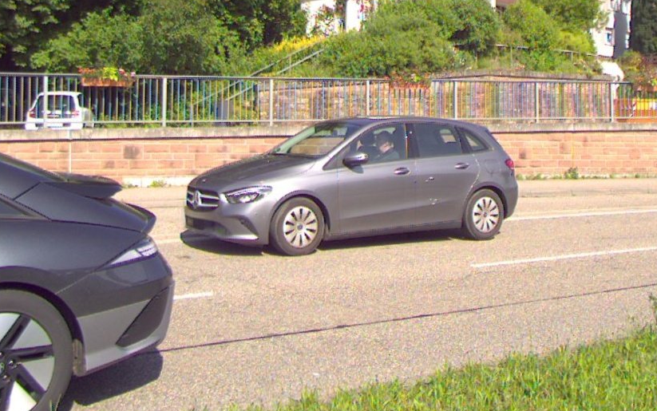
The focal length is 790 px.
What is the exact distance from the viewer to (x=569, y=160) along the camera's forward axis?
19.7 m

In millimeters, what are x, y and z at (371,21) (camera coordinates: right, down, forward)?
(1378, -5696, 25002)

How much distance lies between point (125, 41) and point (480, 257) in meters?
18.0

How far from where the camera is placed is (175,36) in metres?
25.0

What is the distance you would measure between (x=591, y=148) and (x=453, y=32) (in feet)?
28.5

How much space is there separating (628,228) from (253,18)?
2128 cm

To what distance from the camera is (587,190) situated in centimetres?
1595

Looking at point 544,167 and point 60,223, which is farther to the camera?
point 544,167

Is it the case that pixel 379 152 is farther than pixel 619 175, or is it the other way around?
pixel 619 175

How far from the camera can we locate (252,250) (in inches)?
342

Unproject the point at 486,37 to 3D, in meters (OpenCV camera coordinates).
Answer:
(5.57, -5.67, 27.38)

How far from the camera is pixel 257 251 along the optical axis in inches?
343

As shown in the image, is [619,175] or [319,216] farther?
[619,175]

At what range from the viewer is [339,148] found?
9.08 metres

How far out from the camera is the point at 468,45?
26.6 meters

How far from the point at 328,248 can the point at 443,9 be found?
1870cm

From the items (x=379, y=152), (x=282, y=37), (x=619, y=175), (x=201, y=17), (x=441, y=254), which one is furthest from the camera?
(x=282, y=37)

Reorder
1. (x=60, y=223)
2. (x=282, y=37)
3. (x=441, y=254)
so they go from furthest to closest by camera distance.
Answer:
(x=282, y=37) > (x=441, y=254) > (x=60, y=223)

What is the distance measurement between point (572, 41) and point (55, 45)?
20116mm

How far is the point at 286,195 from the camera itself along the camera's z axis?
873 centimetres

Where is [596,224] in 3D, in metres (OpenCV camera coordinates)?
(3.78, 0.24, 11.26)

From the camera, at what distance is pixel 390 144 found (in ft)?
32.8

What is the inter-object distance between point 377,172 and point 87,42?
63.7 feet
